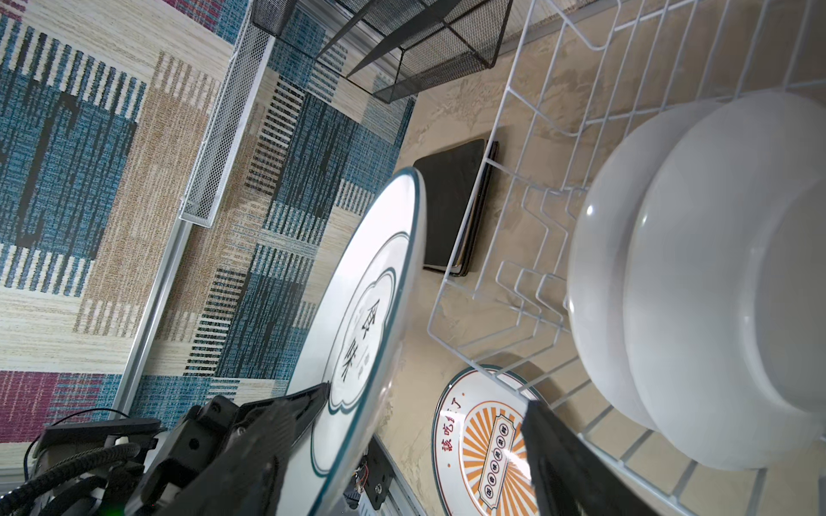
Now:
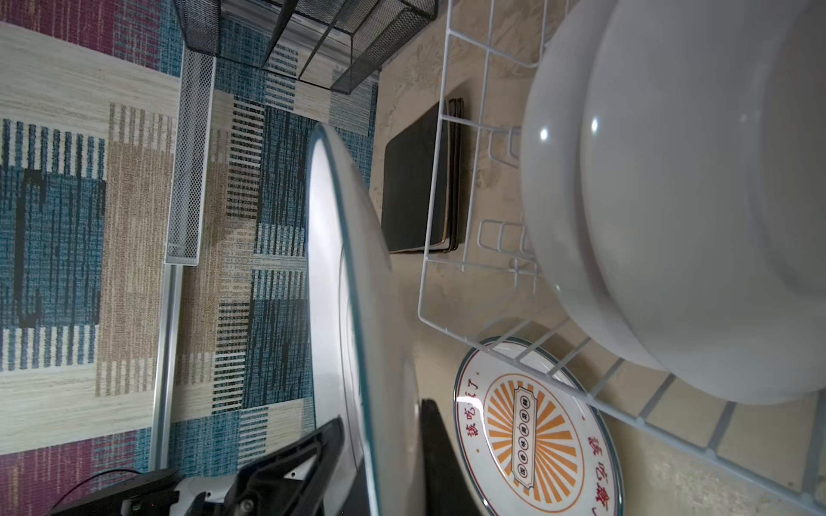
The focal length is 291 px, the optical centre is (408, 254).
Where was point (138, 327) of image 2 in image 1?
[133, 272]
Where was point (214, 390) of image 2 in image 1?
[192, 352]
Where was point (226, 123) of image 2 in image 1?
[266, 98]
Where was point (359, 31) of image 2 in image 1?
[412, 50]
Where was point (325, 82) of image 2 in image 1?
[367, 85]
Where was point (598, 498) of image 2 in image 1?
out of view
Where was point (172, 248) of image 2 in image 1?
[187, 204]
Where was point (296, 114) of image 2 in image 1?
[333, 107]
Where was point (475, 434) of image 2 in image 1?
[449, 449]
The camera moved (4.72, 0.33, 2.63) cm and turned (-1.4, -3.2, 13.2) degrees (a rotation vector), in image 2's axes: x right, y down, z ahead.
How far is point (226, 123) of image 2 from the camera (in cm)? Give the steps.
Match in image 1: (266, 98)
Lens distortion: small, but non-square pixels can throw off triangulation
Depth by eye ≈ 62.7 cm
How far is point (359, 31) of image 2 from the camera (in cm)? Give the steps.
Match in image 1: (412, 50)
Lens distortion: small, but non-square pixels can throw off triangulation
Depth by eye ≈ 62.0 cm
